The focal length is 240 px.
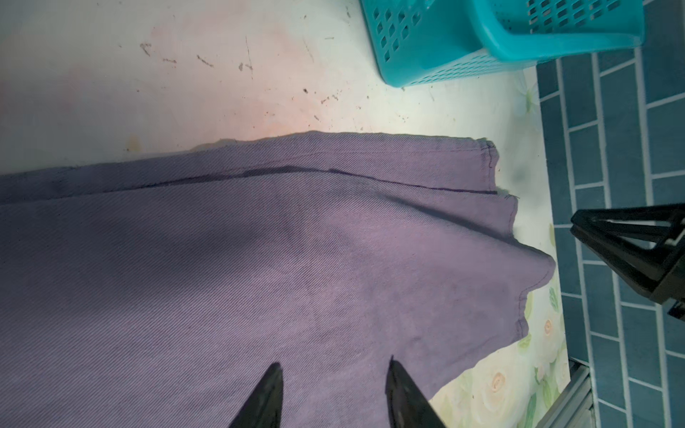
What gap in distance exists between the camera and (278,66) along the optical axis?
174mm

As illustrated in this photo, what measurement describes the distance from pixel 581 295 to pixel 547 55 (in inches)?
19.28

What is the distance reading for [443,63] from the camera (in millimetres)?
163

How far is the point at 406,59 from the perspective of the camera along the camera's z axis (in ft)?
0.609

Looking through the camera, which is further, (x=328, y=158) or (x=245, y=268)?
(x=328, y=158)

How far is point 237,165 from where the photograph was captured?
6.28 inches

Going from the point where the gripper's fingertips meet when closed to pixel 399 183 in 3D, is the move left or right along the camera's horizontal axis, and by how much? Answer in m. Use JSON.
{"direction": "right", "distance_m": 0.059}

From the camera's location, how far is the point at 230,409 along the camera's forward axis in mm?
156

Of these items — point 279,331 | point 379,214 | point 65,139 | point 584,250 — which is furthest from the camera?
point 584,250

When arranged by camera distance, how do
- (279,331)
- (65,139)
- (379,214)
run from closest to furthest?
(65,139) < (279,331) < (379,214)

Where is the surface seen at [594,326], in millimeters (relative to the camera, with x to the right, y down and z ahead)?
(471, 172, 435)

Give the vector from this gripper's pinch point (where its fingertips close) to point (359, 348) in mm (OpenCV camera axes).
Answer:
(19, 47, 107)

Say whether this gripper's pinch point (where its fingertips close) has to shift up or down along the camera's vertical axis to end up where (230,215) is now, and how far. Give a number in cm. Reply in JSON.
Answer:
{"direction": "up", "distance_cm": 5.6}

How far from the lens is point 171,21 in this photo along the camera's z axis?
0.468ft

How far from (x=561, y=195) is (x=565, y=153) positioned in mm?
68

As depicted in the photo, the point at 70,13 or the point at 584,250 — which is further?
the point at 584,250

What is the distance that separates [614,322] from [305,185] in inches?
22.94

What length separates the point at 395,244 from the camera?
0.732 feet

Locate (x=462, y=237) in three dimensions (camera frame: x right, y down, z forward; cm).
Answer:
(13.9, 1.3, 26.2)

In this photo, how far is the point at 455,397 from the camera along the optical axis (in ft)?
0.885

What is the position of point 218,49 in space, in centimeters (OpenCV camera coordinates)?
(-7.6, -10.6, 15.5)

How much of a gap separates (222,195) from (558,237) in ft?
1.874

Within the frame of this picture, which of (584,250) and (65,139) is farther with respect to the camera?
(584,250)

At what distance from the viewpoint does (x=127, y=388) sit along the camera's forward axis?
5.14 inches

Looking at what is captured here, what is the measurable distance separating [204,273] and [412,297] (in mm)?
182

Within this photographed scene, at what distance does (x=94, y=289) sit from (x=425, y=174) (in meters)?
0.262

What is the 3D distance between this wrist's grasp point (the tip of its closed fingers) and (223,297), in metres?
0.094
